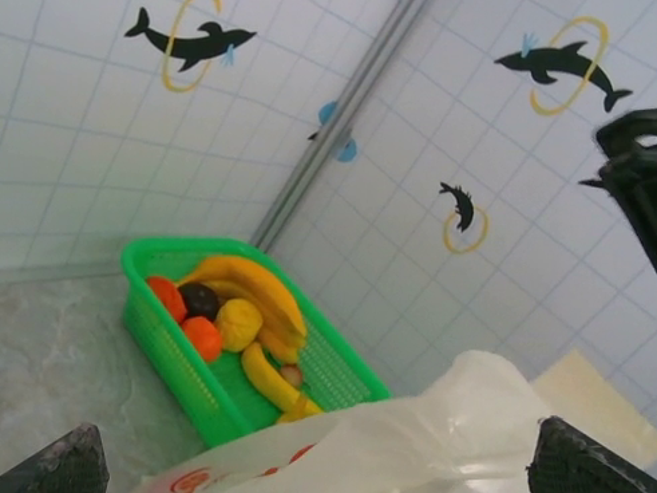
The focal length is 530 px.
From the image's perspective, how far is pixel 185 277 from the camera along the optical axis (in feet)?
2.416

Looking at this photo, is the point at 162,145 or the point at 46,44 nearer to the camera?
the point at 46,44

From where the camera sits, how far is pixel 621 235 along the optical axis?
2.376 feet

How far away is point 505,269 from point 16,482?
2.627 feet

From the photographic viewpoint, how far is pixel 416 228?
2.881 ft

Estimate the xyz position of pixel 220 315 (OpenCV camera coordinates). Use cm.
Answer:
(-14.9, 9.5, 71.2)

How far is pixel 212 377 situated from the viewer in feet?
1.763

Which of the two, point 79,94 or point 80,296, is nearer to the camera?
point 79,94

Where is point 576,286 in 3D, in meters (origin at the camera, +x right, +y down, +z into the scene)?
(0.353, 0.057, 0.755)

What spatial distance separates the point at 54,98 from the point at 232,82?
0.240m

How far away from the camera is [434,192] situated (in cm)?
86.0

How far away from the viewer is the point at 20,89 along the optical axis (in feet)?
1.722

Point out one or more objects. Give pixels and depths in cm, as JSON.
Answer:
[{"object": "green basket", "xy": [186, 381], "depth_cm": 57.9}]

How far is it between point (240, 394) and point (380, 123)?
50.5 cm

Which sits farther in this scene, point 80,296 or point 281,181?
point 281,181

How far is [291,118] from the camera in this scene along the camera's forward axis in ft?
2.821

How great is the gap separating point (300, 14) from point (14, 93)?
38.1 centimetres

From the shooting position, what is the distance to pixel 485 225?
820mm
